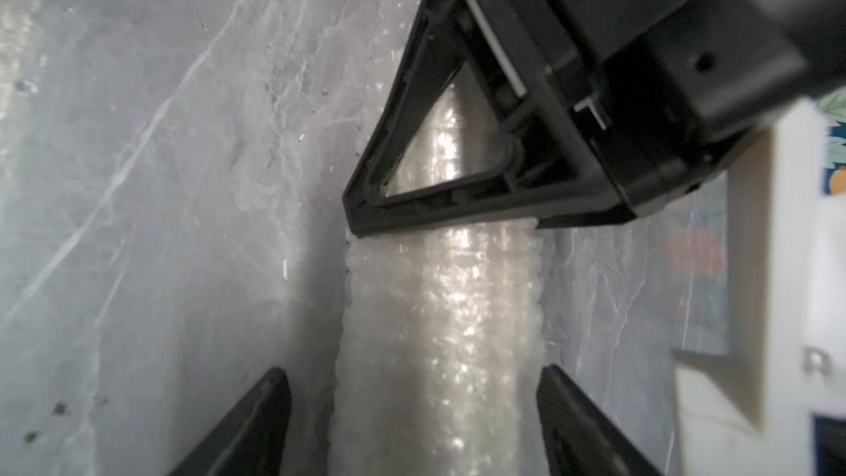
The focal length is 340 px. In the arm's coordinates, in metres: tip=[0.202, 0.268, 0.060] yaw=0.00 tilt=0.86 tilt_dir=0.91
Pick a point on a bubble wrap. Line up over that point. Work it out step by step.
Bubble wrap: at (445, 295)
Spot straight below the gripper: (393, 379)
Offset right in the picture: about 0.010 m
Offset up in the picture: about 0.023 m
Picture right, in the arm's axes = (cos(yaw), sin(yaw)) = (cos(0.00), sin(0.00)) = (1.000, 0.000)
Picture up, in the arm's axes = (-sin(yaw), cos(yaw)) = (0.000, 1.000)
Move = offset right * picture right + offset up * picture up = 0.010 * (1.000, 0.000) + 0.023 * (0.000, 1.000) = (0.010, 0.023) m
Target = tip + move = (0.202, 0.268) + (0.010, 0.023) = (0.212, 0.291) m
Length of the move = sqrt(0.010^2 + 0.023^2) = 0.025 m
Lined up already (within 0.02 m)? 0.025 >= 0.02, so no
